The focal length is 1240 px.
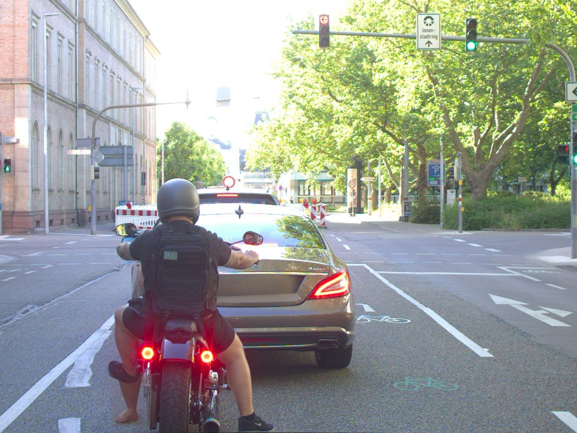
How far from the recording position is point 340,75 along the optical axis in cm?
7544

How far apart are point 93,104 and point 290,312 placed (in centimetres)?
5211

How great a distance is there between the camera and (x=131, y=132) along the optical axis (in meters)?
75.3

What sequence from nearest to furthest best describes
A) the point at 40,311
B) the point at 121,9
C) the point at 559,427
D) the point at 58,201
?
the point at 559,427
the point at 40,311
the point at 58,201
the point at 121,9

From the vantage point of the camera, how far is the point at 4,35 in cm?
4834

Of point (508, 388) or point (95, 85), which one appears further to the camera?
point (95, 85)

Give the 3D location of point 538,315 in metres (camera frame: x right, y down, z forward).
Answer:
(3.27, 1.29, 16.17)

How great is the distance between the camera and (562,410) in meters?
9.11

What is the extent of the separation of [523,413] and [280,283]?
2.17 metres

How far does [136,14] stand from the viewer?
259ft

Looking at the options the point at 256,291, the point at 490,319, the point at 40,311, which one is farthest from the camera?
the point at 40,311

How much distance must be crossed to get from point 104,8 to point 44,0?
49.2ft

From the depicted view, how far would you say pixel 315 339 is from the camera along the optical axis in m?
9.61

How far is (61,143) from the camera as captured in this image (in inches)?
2112

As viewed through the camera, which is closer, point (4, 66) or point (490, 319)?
point (490, 319)

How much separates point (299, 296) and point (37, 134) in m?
39.8

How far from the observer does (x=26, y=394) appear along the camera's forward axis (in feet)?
31.6

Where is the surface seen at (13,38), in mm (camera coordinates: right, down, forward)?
(-10772, -6926, 48167)

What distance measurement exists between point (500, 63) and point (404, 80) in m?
7.09

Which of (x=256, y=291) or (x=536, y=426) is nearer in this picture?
(x=536, y=426)

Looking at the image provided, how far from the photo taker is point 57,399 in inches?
369

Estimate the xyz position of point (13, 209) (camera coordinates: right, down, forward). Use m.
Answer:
(-10.70, -0.28, 48.01)

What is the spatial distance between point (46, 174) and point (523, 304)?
35.6 metres
